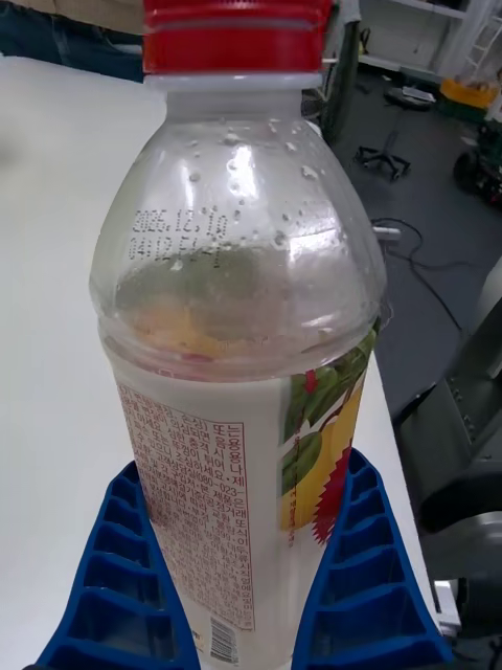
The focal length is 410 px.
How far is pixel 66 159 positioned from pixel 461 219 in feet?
8.13

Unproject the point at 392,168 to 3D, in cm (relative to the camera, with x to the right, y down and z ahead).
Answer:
(97.2, -114.7, 277.3)

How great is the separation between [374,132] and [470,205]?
1195 mm

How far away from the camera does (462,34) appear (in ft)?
13.45

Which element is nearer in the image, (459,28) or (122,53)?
(122,53)

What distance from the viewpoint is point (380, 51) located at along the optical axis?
4387mm

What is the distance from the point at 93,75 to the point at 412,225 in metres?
1.97

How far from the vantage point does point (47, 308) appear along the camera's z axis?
32.8cm

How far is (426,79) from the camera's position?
4.43 metres

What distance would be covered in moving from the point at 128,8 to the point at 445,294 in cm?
162.5

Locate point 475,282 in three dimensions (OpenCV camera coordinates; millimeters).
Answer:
(1086, -265, 1965)

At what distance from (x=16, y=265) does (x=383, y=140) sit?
11.373 feet

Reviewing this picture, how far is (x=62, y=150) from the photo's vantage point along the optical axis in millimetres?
523

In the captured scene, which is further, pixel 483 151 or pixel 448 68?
pixel 448 68

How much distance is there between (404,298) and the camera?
70.96 inches

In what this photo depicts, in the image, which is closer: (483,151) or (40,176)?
(40,176)

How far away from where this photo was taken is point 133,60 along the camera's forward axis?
31.33 inches

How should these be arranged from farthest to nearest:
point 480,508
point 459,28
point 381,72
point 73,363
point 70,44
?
1. point 381,72
2. point 459,28
3. point 70,44
4. point 480,508
5. point 73,363

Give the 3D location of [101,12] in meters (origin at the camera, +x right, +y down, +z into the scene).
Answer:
(-0.273, -0.601, 0.753)

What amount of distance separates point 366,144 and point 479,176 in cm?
84.1

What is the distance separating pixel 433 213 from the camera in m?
2.44

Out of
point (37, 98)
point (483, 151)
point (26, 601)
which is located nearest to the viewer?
point (26, 601)

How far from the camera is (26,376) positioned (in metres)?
0.28
